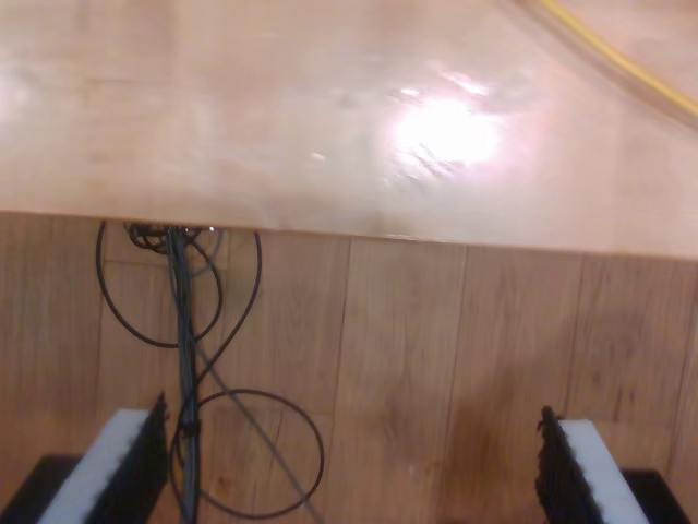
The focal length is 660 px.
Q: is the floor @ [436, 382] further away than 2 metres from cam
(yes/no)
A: No.
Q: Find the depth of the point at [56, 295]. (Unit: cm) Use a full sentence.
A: The point at [56, 295] sits 117.1 centimetres from the camera.
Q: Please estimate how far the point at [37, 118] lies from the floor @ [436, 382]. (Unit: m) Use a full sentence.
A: The actual distance between the point at [37, 118] and the floor @ [436, 382] is close to 1.020 metres.
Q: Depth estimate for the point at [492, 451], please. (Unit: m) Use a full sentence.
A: The point at [492, 451] is at a depth of 1.224 metres.
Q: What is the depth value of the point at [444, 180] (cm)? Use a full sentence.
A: The point at [444, 180] lies at roughly 26.7 centimetres from the camera.
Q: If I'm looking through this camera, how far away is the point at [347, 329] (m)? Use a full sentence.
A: The point at [347, 329] has a depth from the camera of 1.179 metres.
